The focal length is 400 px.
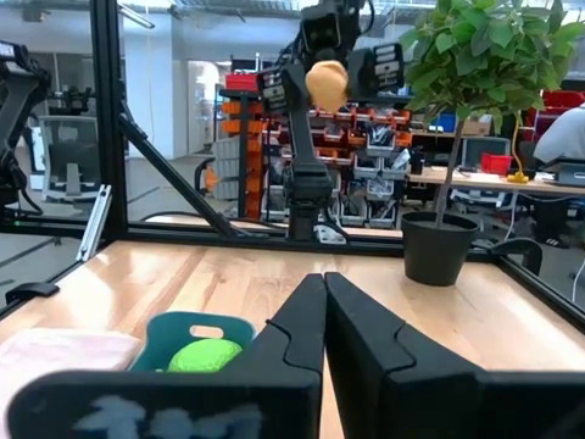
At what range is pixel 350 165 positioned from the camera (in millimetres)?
2157

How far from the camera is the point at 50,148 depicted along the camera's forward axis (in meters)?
2.98

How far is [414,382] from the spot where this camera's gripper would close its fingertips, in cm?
5.9

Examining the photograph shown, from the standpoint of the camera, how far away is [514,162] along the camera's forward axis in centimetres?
254.9

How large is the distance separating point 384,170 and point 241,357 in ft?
7.08

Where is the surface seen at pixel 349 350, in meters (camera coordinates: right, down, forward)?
(0.011, 0.025, 0.077)

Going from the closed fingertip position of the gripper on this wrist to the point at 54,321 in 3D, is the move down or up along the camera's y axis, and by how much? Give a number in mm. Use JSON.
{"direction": "down", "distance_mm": 101}

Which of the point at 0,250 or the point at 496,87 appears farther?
the point at 0,250

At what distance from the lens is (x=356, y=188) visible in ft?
7.41

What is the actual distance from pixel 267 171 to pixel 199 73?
9.764ft

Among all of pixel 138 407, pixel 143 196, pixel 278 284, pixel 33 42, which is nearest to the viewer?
pixel 138 407

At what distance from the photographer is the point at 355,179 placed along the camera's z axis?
2206 mm

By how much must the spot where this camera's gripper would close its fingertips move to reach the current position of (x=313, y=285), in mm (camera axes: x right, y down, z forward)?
(-3, -3, -14)

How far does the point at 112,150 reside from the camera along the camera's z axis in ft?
2.28

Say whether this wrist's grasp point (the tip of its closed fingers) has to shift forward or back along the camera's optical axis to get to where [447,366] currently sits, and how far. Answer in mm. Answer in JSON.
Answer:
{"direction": "back", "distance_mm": 51}

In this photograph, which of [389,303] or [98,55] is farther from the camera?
[98,55]

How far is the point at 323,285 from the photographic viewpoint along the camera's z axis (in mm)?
95

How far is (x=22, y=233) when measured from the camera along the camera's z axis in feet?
2.45

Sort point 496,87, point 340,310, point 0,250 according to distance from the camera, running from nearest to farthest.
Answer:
1. point 340,310
2. point 496,87
3. point 0,250

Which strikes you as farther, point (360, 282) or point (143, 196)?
point (143, 196)

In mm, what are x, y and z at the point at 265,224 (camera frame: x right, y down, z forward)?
(-57, 12, 821)

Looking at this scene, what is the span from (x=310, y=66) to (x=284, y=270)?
315 millimetres

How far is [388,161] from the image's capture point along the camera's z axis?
7.175 feet

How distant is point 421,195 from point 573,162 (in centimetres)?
85.7

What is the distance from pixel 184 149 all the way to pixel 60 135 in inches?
77.18

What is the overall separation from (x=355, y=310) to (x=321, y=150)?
84.15 inches

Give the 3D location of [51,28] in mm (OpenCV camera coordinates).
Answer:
(-2634, -2086, 4234)
